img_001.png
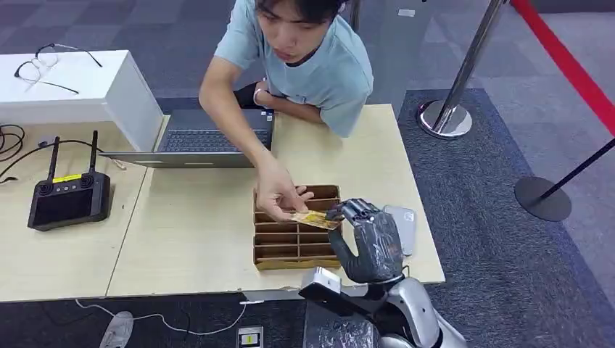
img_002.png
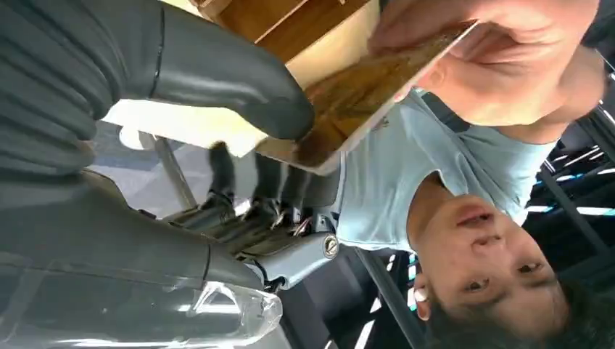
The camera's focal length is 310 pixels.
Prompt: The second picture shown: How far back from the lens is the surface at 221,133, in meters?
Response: 0.64m

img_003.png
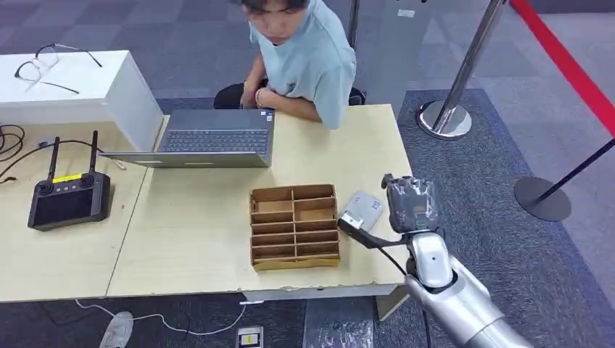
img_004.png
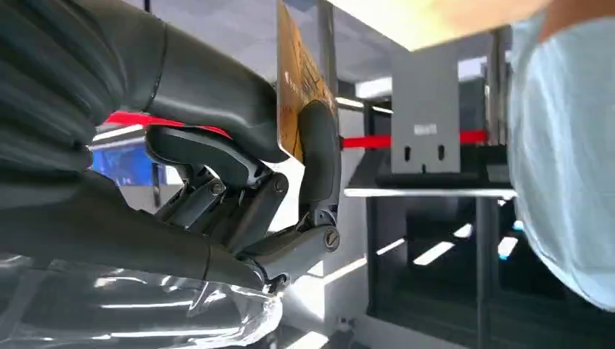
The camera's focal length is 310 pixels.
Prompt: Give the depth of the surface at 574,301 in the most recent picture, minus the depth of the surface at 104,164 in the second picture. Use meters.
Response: 0.88m

